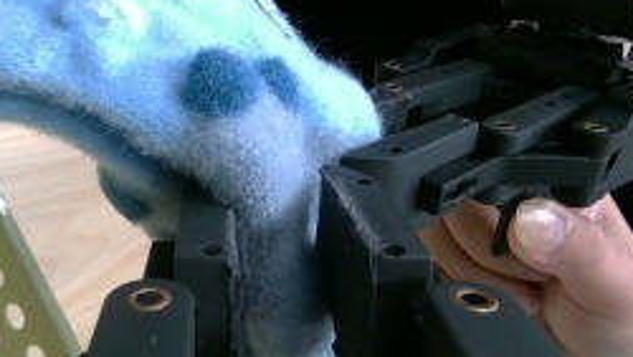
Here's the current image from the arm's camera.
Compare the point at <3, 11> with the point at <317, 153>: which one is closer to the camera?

The point at <3, 11>, I think.

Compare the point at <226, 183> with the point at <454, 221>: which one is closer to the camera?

The point at <226, 183>, I think.

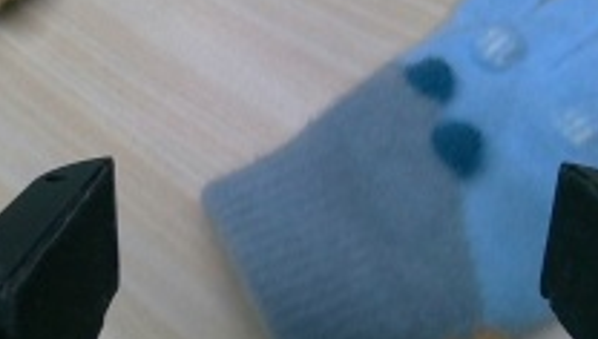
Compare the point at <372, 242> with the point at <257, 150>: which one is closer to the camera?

The point at <372, 242>, I think.

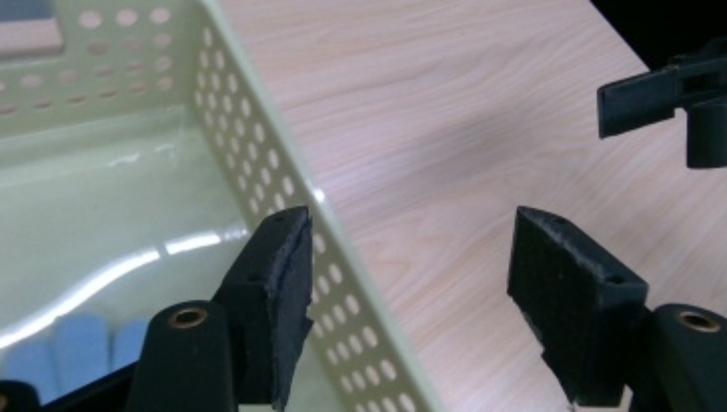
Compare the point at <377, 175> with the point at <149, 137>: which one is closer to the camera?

The point at <149, 137>, I think.

